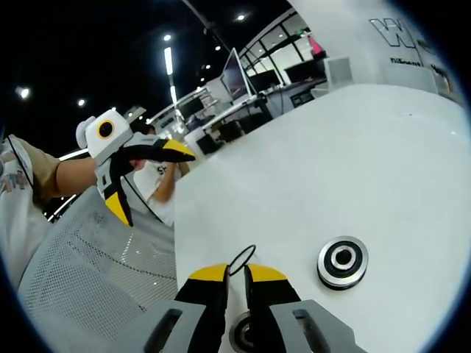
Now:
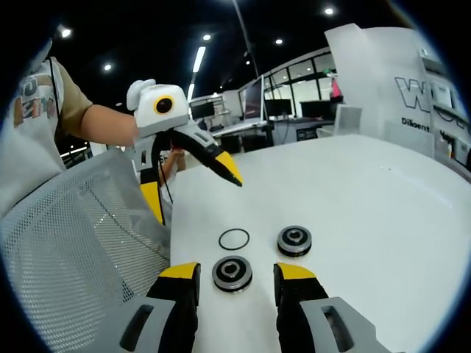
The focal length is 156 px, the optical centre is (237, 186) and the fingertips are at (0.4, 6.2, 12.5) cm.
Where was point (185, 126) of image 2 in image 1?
[131, 139]
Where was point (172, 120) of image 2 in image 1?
[118, 139]
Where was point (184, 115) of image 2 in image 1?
[125, 130]
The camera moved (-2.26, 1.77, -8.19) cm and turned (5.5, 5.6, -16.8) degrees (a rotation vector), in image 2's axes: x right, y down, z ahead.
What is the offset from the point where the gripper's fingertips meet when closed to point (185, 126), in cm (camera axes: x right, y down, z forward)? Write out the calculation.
In image 1: (131, 139)
Lens distortion: too large to triangulate
Depth ≈ 21.3 cm
Right of the camera ≈ -7.9 cm
Down from the camera ≈ -9.1 cm
From the fingertips = (right, down, depth) - fingertips = (-7.9, -9.1, 21.3) - (0.4, 6.2, 12.5) = (-8.3, -15.3, 8.8) cm
Would closing now pinch that exact spot? no
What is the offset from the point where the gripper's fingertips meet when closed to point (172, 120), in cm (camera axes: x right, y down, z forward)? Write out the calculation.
In image 1: (118, 139)
Lens distortion: too large to triangulate
Depth ≈ 19.2 cm
Right of the camera ≈ -9.1 cm
Down from the camera ≈ -9.4 cm
From the fingertips = (right, down, depth) - fingertips = (-9.1, -9.4, 19.2) - (0.4, 6.2, 12.5) = (-9.5, -15.6, 6.7) cm
Would closing now pinch that exact spot? no
